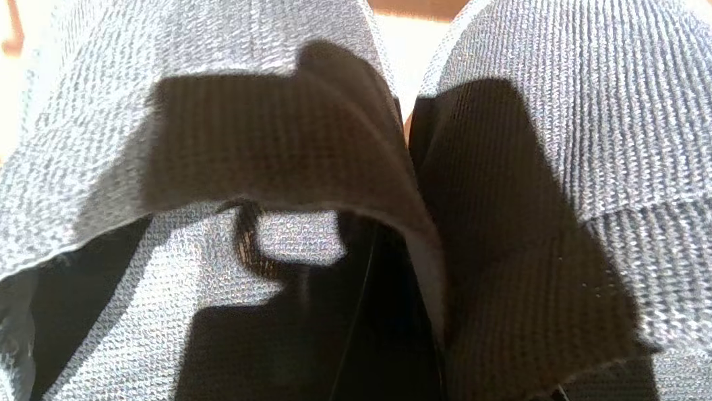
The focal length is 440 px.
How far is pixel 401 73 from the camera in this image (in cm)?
40.1

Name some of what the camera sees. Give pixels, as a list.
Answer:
- slippers [560,140]

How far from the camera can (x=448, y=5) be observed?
382 millimetres

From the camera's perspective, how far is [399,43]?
39.8 centimetres

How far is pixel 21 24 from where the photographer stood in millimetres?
425
